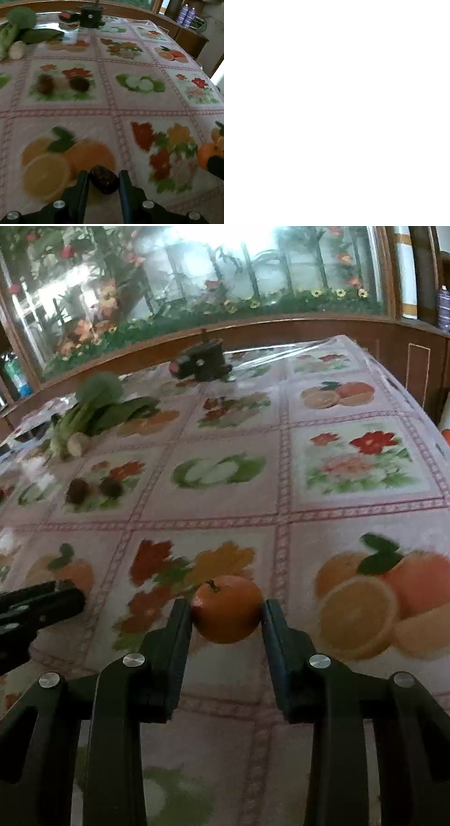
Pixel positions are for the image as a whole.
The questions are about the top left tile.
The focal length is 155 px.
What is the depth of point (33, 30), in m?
0.260
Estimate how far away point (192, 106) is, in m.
0.217
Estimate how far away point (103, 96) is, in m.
0.193
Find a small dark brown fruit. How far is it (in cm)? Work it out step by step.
Location: (104, 182)
Edge pixels: (96, 187), (112, 171)
Apparent size = √((112 - 96)² + (187 - 171)²) = 23 px
Real size ≈ 1.8 cm
Distance from the camera = focal length · real size / apparent size = 155 · 1.8 / 23 = 12.1 cm
